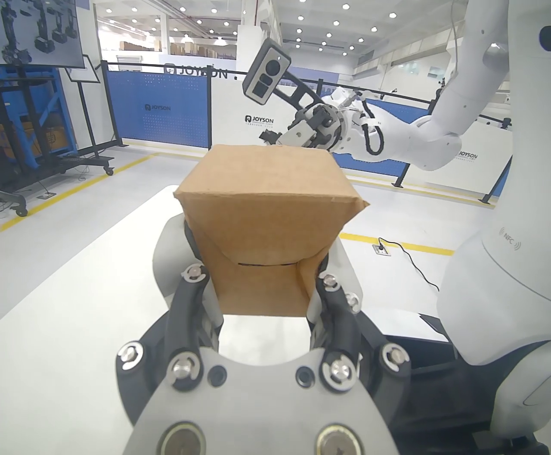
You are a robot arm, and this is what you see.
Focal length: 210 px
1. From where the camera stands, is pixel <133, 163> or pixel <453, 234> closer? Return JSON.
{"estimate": "pixel <453, 234>"}
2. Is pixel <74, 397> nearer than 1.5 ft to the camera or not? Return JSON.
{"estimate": true}
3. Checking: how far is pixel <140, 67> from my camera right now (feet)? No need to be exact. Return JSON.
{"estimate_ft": 9}
